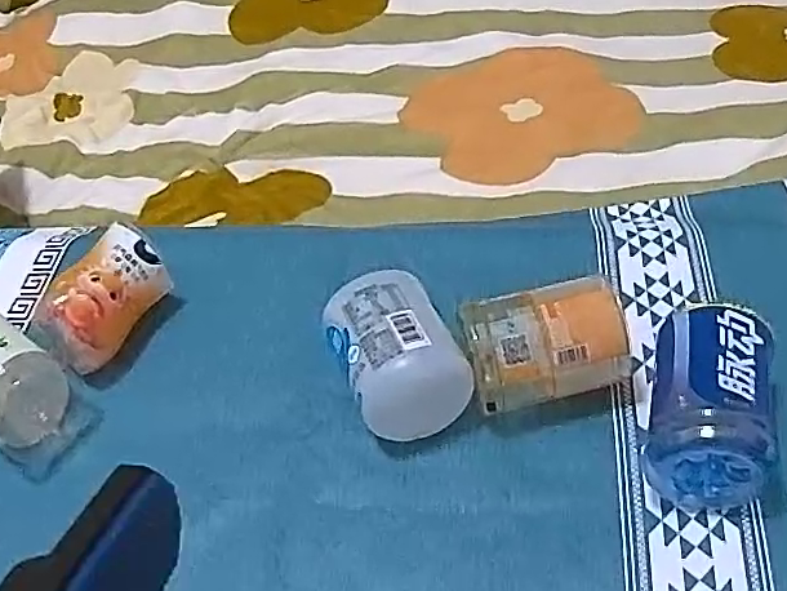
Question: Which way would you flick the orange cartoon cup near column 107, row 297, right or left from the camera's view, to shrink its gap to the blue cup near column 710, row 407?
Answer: Right.

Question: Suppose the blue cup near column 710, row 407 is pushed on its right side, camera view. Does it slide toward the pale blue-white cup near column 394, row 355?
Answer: Yes.

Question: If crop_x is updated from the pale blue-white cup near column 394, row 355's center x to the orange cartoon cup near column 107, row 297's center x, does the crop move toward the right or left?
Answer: Left.

